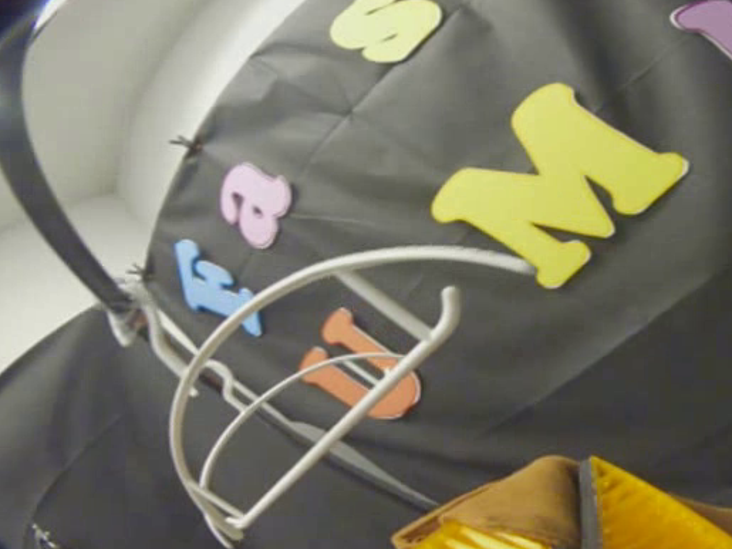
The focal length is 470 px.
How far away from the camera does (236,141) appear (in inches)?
34.29

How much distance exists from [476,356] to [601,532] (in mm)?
637

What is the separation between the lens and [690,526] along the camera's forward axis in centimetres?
7.1

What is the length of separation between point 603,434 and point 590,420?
0.039m

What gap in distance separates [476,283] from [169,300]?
0.678m

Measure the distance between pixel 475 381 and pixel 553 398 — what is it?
0.132 m

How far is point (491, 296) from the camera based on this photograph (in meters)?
0.671

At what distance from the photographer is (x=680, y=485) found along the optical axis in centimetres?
56.3

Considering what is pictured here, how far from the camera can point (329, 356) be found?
0.806m

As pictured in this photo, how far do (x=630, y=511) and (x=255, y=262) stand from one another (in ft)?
2.707

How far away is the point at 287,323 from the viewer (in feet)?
2.724

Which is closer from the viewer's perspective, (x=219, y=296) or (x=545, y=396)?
(x=545, y=396)

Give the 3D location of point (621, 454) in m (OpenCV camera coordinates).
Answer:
(0.403, 0.346, 0.607)

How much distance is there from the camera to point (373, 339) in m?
0.765

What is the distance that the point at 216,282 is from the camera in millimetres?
895

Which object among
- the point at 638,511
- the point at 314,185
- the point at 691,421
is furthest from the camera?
the point at 314,185

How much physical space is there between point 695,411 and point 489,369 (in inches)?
13.89

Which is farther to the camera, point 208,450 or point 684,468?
point 208,450

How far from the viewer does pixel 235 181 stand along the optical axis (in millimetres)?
870

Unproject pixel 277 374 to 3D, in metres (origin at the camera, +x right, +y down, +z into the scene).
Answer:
(-0.180, 0.206, 0.848)

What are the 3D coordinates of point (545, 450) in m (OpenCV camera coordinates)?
(0.283, 0.339, 0.665)

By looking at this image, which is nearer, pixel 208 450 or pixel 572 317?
pixel 572 317

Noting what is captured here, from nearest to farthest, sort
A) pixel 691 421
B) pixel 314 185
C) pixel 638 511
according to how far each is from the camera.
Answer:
pixel 638 511 < pixel 691 421 < pixel 314 185
